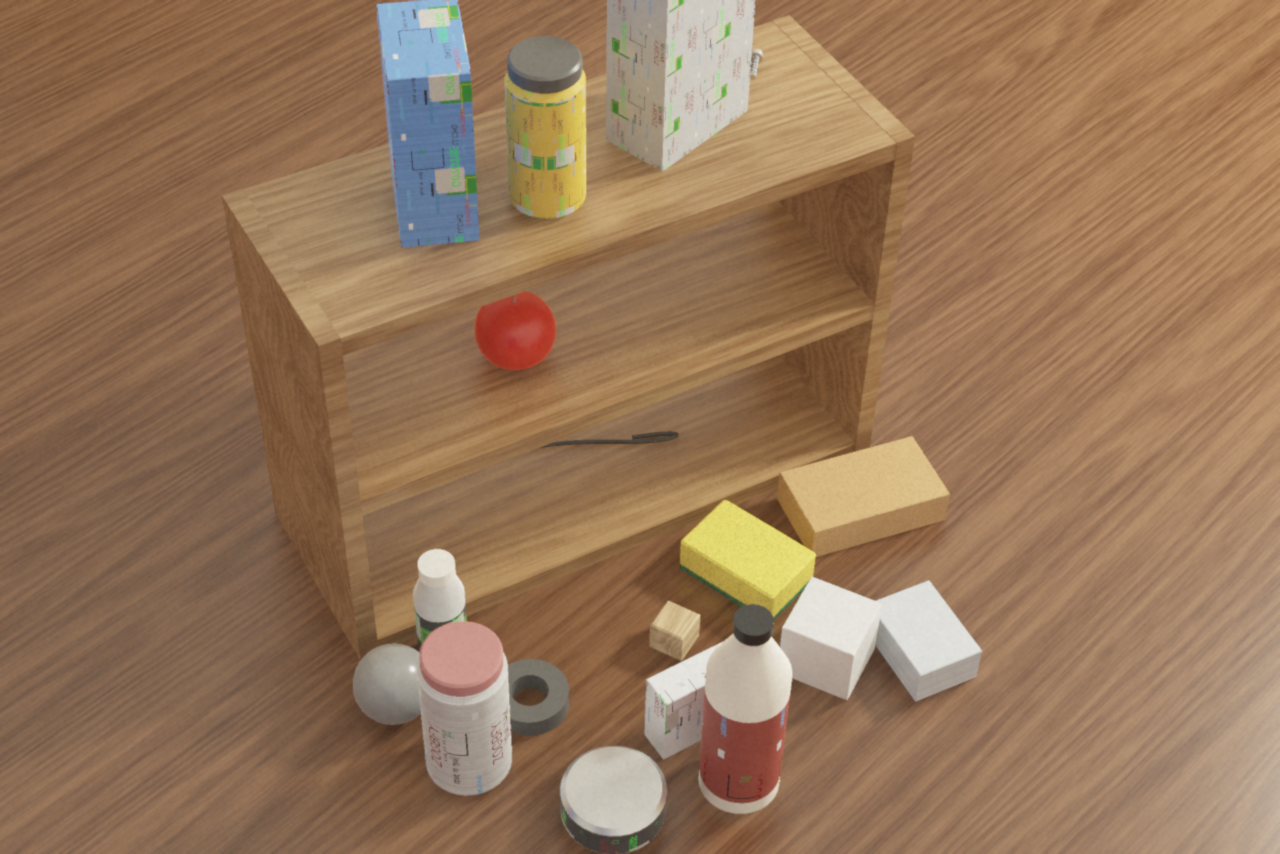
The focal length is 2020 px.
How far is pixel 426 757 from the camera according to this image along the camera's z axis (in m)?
1.633

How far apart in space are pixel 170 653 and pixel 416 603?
0.767 ft

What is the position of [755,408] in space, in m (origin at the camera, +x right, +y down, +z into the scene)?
(0.110, -0.018, 1.926)

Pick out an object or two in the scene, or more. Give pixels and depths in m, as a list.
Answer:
- sponge [746, 559]: 1.768 m
- jar [546, 127]: 1.494 m

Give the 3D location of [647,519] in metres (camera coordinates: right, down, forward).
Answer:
(0.007, 0.084, 1.826)

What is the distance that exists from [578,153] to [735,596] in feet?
1.483

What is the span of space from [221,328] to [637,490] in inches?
18.63

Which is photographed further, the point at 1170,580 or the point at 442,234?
the point at 1170,580

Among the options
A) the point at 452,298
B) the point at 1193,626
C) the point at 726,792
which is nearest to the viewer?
the point at 452,298

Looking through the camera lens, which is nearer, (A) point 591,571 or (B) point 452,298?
(B) point 452,298

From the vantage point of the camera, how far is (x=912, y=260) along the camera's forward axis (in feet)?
6.905

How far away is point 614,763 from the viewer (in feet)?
5.317

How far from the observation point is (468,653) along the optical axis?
1553 mm

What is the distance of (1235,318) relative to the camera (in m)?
2.052

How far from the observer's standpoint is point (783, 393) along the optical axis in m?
1.940

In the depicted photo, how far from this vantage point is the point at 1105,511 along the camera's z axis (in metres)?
1.866

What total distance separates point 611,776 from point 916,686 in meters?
0.277

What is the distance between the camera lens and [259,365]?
5.503 ft
